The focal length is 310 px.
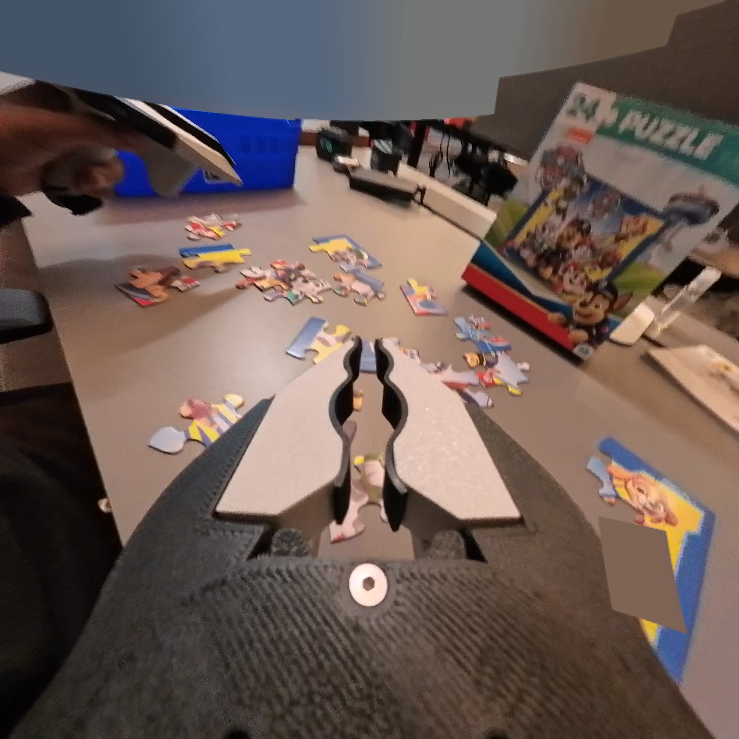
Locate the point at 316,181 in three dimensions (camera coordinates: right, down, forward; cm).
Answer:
(-10.2, -36.2, 60.3)

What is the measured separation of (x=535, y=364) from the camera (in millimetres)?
344

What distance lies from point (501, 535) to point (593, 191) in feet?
1.282

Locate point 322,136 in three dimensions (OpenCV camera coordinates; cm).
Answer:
(-10.1, -50.9, 68.5)

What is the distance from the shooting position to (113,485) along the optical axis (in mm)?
184

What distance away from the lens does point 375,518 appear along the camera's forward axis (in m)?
0.200

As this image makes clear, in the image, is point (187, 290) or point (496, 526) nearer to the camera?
point (496, 526)

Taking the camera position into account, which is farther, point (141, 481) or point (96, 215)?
point (96, 215)

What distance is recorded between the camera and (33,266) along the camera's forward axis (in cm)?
62.6

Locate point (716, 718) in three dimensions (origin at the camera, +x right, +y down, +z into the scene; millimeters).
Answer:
(181, 183, 163)

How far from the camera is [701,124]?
0.264 metres

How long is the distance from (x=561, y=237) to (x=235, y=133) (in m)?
0.454

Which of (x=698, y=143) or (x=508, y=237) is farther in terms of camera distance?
(x=508, y=237)

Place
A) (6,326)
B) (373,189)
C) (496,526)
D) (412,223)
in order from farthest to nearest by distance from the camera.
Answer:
(373,189) → (412,223) → (6,326) → (496,526)

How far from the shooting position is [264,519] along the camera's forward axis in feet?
0.208

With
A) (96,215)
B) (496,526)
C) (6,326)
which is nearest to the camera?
(496,526)

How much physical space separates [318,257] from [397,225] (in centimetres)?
19.6

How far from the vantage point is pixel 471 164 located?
6.280 ft

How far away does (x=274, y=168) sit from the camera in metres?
0.514

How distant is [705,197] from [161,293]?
19.68 inches

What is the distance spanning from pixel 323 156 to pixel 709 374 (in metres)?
0.785

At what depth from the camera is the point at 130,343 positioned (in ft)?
0.842

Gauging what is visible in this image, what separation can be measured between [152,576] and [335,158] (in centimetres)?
76.8
